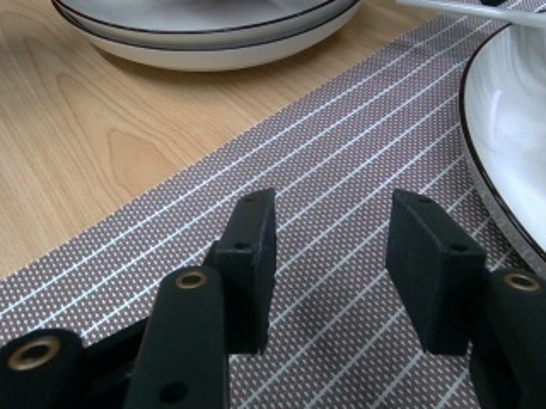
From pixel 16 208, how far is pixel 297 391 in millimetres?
132

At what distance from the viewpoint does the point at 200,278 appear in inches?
2.78

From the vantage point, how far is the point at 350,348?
115 mm

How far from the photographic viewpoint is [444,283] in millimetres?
68

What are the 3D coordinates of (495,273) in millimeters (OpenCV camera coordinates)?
(42, 13, 67)

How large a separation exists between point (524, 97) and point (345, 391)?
147mm

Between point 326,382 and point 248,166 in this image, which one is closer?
point 326,382

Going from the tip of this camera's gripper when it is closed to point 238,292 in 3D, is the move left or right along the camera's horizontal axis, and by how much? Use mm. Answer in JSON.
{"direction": "left", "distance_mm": 23}

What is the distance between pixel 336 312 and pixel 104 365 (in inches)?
3.02

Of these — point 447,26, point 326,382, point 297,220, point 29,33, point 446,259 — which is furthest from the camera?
point 29,33

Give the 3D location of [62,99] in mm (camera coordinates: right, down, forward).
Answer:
(-107, -53, 195)

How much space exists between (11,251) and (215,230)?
0.253ft

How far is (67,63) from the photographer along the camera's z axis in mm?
212

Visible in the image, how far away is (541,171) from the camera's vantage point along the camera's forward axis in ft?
0.450

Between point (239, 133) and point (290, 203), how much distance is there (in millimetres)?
46

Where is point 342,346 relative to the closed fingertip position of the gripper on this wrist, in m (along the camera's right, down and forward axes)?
(0.006, 0.039, 0.004)

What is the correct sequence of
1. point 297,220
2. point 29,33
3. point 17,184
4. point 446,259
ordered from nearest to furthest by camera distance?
point 446,259, point 297,220, point 17,184, point 29,33

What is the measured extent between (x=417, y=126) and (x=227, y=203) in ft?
0.306

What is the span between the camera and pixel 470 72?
13.7 cm

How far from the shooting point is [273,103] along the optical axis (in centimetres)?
18.2

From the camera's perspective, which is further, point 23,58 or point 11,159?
point 23,58

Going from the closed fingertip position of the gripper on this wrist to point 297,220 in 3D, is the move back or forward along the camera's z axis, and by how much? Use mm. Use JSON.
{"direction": "forward", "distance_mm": 32}

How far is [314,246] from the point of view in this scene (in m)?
0.136

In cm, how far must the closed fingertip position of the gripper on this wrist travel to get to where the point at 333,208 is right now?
3.5

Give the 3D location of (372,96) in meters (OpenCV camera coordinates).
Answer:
(0.050, -0.054, 0.181)

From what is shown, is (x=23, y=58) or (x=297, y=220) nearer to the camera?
(x=297, y=220)

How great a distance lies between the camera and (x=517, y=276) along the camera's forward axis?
65 millimetres
